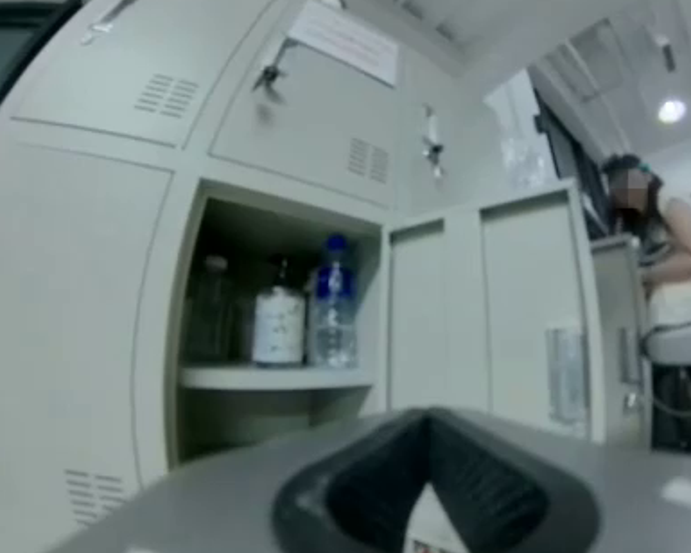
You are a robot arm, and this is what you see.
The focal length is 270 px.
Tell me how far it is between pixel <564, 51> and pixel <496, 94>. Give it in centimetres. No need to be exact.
~288 cm

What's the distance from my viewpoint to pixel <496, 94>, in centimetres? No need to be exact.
Its depth is about 145 cm.

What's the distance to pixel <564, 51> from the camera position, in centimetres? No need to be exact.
Somewhere near 231 cm.

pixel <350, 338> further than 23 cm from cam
Yep

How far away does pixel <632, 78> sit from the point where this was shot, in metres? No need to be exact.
2.16 m.

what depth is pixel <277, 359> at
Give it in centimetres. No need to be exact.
38 cm, roughly.

